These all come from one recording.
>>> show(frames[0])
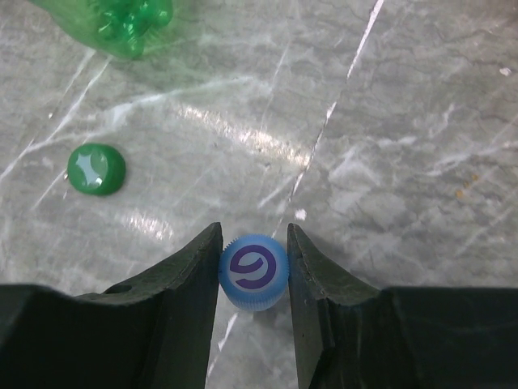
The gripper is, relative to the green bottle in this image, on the right.
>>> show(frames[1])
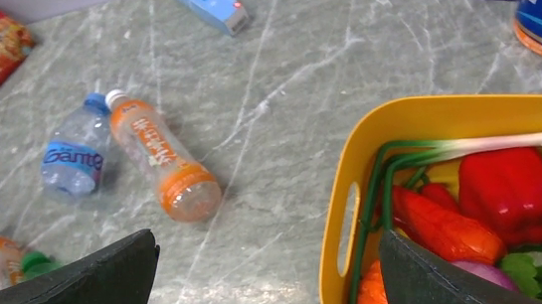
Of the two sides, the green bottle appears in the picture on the left.
